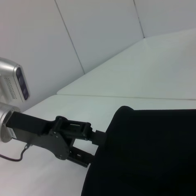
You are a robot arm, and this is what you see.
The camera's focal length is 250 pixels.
Of the point at (65, 42) and the point at (16, 164), the shallower in depth is the point at (16, 164).
The picture puts the pale panelled wall seen at (100, 36) at a depth of 111.3 cm.
The estimated depth of the point at (182, 77) from the camera is 63.4 cm.
The distance from the camera to the point at (8, 33) is 88.9 cm.
Looking at the point at (181, 68) and the point at (24, 21), what sits nearer the lens is the point at (181, 68).
The point at (51, 15) has a depth from the camera of 97.3 cm.
The vector from the pale panelled wall seen at (100, 36) to the point at (182, 77) has a length of 56.7 cm.
Between the point at (24, 21) and the point at (181, 68), the distance is 58.2 cm.
